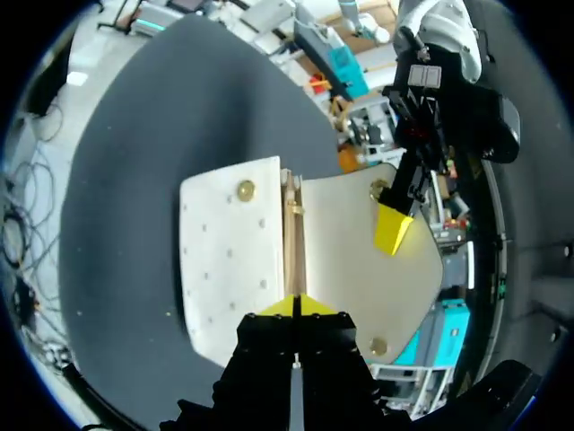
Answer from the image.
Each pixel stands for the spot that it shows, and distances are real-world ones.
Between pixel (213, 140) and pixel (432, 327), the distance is 114.9 centimetres.
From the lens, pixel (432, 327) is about 68.5 centimetres away.
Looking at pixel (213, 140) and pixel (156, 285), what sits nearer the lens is pixel (156, 285).
